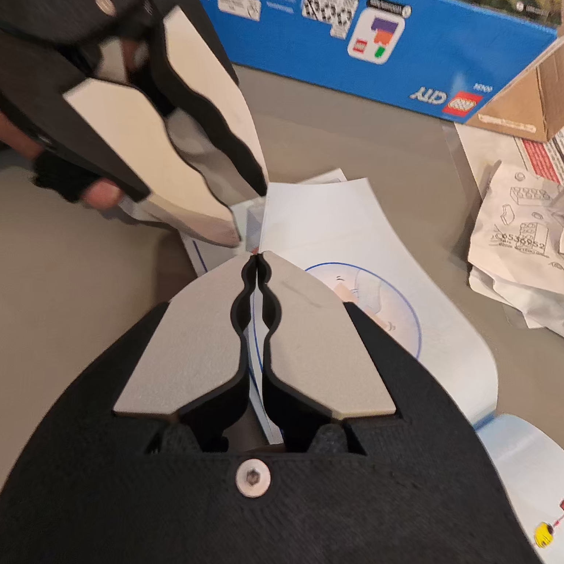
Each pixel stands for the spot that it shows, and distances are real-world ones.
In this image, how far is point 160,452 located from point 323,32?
25.8cm

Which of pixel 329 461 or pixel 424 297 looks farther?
pixel 424 297

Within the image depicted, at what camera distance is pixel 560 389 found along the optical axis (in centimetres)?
21.1

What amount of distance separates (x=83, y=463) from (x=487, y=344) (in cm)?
23.3

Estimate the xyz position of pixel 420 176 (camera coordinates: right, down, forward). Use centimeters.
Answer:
(10.7, -8.4, 23.8)

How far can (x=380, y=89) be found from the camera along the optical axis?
23.8 cm

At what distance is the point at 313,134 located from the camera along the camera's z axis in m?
0.230

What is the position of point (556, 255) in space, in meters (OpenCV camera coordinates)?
(0.176, -0.018, 0.205)

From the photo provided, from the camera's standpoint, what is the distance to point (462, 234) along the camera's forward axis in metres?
0.231

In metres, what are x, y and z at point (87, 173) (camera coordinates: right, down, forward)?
(-0.079, -0.044, 0.112)

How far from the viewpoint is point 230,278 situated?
10.6cm

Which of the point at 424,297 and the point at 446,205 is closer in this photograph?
the point at 424,297

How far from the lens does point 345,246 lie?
0.679 feet

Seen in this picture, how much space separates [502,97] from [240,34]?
236 mm

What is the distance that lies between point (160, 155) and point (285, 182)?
0.111 meters

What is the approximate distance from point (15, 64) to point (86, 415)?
0.105m

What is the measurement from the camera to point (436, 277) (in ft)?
0.709

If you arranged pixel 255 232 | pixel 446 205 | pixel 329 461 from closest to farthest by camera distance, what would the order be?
pixel 329 461
pixel 255 232
pixel 446 205

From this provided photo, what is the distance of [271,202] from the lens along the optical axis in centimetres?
20.4

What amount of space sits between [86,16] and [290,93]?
0.174 meters

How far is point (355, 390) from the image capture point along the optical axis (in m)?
0.071

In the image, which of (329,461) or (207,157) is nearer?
(329,461)

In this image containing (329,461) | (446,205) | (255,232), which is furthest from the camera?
(446,205)
